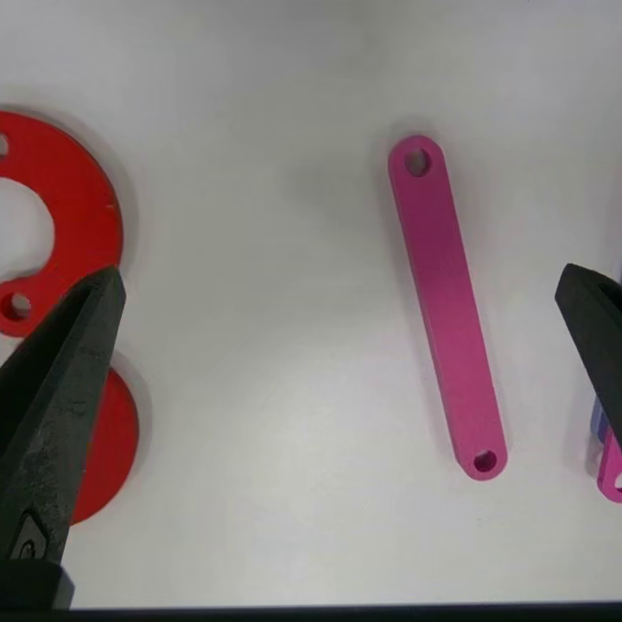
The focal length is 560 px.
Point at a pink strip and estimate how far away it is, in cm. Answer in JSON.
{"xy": [421, 184], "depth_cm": 18.3}
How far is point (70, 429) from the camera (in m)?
0.091
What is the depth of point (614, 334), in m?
0.098
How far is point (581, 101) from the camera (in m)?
0.188
